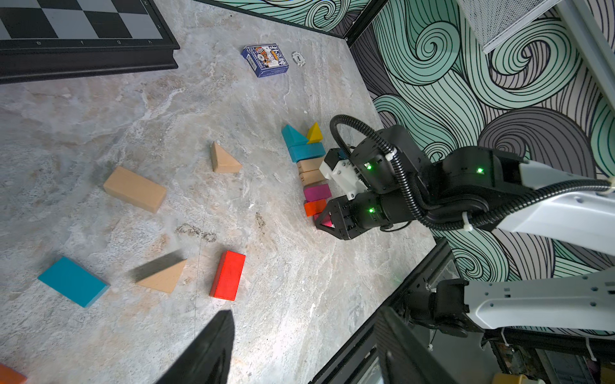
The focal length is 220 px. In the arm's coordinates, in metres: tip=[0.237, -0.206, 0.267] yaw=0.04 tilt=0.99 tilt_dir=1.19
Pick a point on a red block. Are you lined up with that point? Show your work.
Red block: pixel (225, 285)
Going straight down, the gripper lands at: (206, 301)
Error right in the picture ≈ 0.017 m
Error up in the picture ≈ 0.018 m
Picture right, in the arm's axes = (cos(yaw), sin(yaw)) = (cos(0.04), sin(0.04)) = (0.999, 0.040)
Picture up, in the arm's axes = (-sin(yaw), cos(yaw)) = (-0.040, 0.999)
Move = error right × picture right + error up × picture up = 0.017 × (0.999, 0.040) + 0.018 × (-0.040, 0.999) = (0.016, 0.019) m
Goal = tip + move = (0.237, -0.206) + (0.016, 0.019) = (0.253, -0.187) m
Length of the move = √(0.016² + 0.019²) = 0.025 m
Lined up (within 0.02 m)? 0.025 ≥ 0.02, so no
